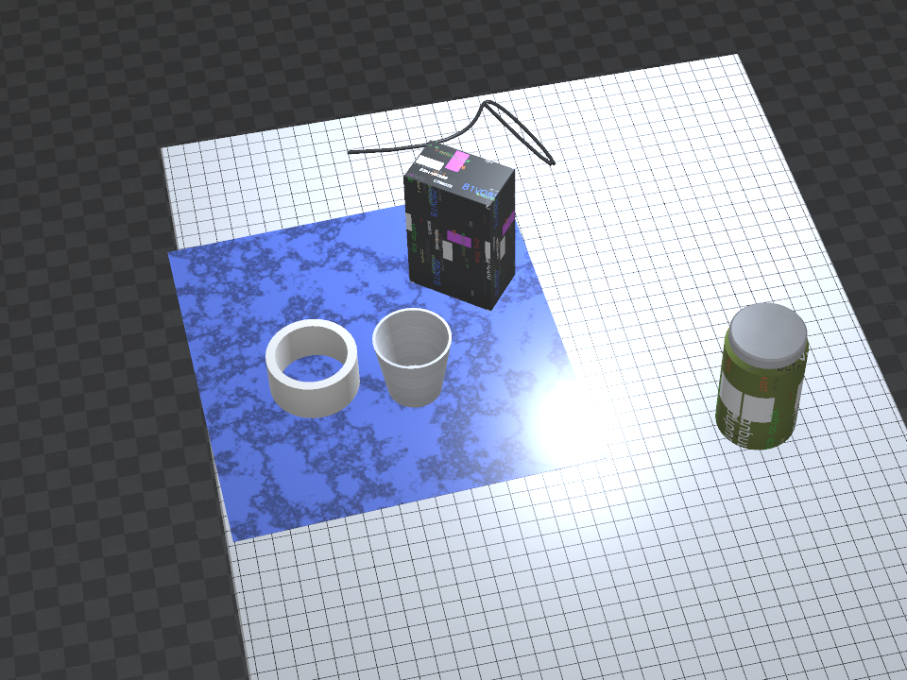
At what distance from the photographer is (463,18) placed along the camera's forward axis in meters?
3.90

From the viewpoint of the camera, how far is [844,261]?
11.382 ft

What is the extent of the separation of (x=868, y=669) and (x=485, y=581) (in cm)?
37.5

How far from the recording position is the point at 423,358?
2.13 m

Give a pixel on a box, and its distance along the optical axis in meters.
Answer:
(460, 224), 2.108 meters

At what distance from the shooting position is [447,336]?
2076 millimetres

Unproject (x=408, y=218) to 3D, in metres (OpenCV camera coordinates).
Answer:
(-0.048, -0.129, 2.143)

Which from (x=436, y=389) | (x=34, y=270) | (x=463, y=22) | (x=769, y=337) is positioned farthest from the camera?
(x=463, y=22)

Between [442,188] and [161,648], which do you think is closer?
[442,188]

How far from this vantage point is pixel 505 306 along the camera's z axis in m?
2.20

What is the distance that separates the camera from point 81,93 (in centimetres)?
378.7

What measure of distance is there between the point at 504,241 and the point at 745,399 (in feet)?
1.06

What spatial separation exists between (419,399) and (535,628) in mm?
293

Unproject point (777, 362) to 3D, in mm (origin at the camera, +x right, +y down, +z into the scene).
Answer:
(314, 22, 1954)

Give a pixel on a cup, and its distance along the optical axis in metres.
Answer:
(413, 354), 2.131 metres

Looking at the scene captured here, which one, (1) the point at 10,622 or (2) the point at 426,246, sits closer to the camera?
(2) the point at 426,246

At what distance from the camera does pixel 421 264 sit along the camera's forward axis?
219.0cm

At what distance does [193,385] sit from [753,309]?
4.991 ft

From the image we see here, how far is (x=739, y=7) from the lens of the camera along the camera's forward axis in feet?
12.79
